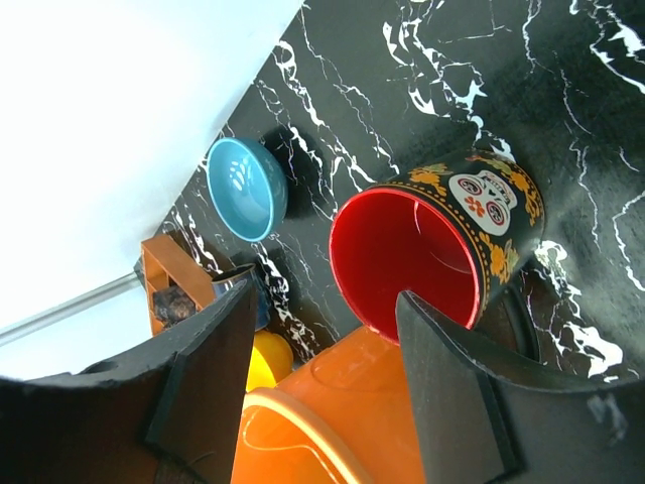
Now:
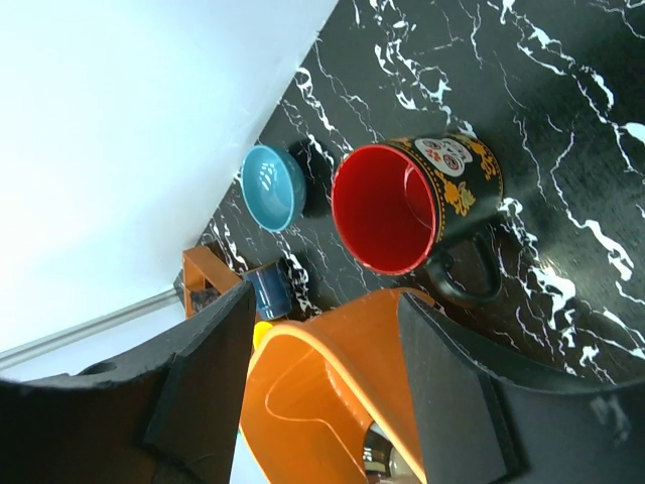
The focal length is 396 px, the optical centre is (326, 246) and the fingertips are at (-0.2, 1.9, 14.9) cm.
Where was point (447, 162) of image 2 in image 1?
[492, 215]
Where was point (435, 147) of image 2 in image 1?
[475, 191]
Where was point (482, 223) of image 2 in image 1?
[516, 273]
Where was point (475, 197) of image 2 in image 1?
[518, 253]
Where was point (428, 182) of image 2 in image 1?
[472, 251]
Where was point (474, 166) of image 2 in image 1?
[518, 212]
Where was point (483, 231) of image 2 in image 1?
[514, 280]
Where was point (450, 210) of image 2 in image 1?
[495, 282]
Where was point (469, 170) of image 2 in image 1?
[514, 220]
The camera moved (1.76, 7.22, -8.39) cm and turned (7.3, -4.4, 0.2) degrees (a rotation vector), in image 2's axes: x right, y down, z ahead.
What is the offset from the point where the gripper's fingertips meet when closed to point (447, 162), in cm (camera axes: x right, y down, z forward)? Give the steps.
Match in image 1: (492, 215)
Lens distortion: small
Without the rotation = (492, 215) rotated by (-7.3, 4.4, -0.2) degrees = (529, 265)
Disparity in y = 265 - 162 = 103 px
Pixels from centre = 265 - 246 = 19 px
Depth = (focal length · move down - pixels from centre · move ahead) / disparity = (396 · 7.22 - 19 · (-8.39)) / 103 = (2859.12 - (-159.41)) / 103 = 3018.53 / 103 = 29.3 cm
Right of the camera = (x - centre x) · depth / focal length = (447 - 326) · 29.3 / 396 = 9.0 cm
Down from the camera = (y - centre y) · depth / focal length = (162 - 246) · 29.3 / 396 = -6.2 cm
Offset = (right, down, depth) - fingertips = (9.0, -6.2, 29.3) - (-0.2, 1.9, 14.9) = (9.2, -8.1, 14.4) cm
Is that point where the fingertips would close? no
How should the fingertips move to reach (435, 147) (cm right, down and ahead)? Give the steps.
Match in image 1: (475, 191)
Lens distortion: small
Without the rotation = (475, 191) rotated by (-7.3, 4.4, -0.2) degrees = (509, 240)
Disparity in y = 240 - 147 = 93 px
Pixels from centre = 240 - 246 = -6 px
Depth = (focal length · move down - pixels from centre · move ahead) / disparity = (396 · 7.22 - (-6) · (-8.39)) / 93 = (2859.12 - 50.34) / 93 = 2808.78 / 93 = 30.2 cm
Right of the camera = (x - centre x) · depth / focal length = (435 - 326) · 30.2 / 396 = 8.3 cm
Down from the camera = (y - centre y) · depth / focal length = (147 - 246) · 30.2 / 396 = -7.5 cm
Offset = (right, down, depth) - fingertips = (8.3, -7.5, 30.2) - (-0.2, 1.9, 14.9) = (8.5, -9.4, 15.3) cm
Is that point where the fingertips would close? no
